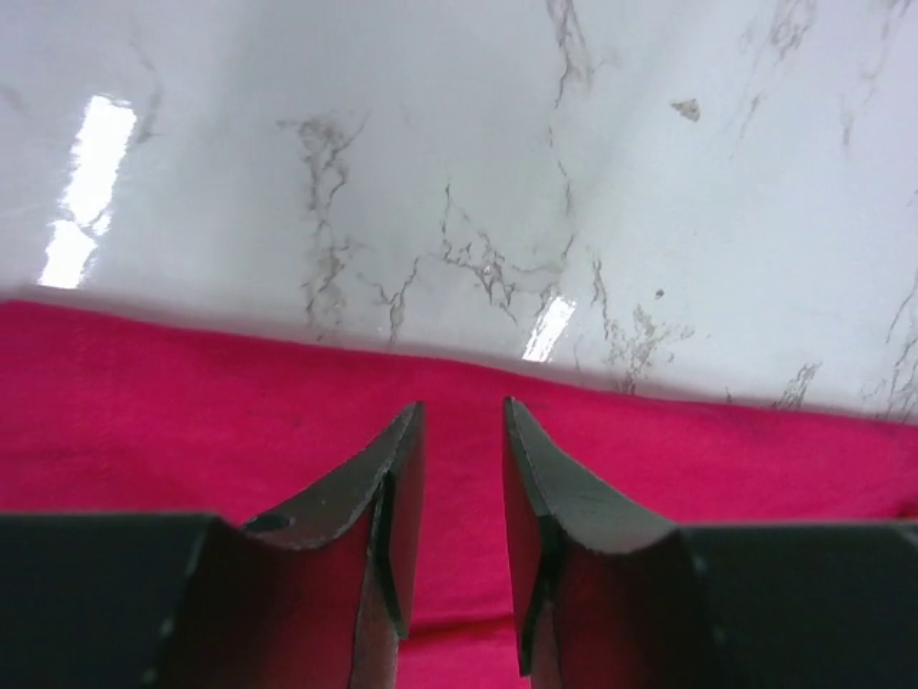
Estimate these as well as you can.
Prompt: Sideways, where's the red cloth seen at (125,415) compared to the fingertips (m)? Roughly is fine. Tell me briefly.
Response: 0.09 m to the left, more or less.

